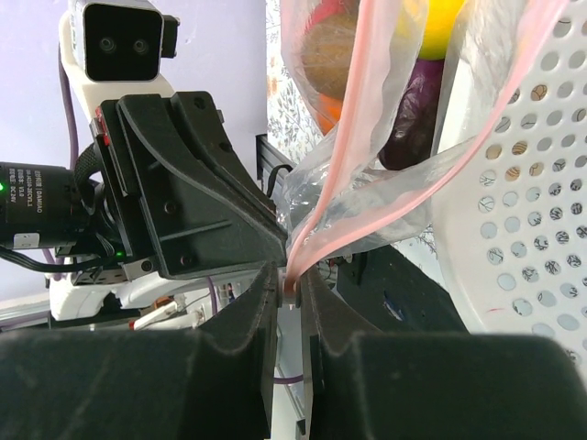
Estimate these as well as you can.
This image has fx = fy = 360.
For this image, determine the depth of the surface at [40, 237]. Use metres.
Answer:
about 0.218 m
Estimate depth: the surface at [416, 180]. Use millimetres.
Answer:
about 152 mm
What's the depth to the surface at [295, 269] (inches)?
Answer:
about 5.6 in
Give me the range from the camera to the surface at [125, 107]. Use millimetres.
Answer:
about 167 mm
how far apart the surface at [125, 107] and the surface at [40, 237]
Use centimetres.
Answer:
about 11.1 cm
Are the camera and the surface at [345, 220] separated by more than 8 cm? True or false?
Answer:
true
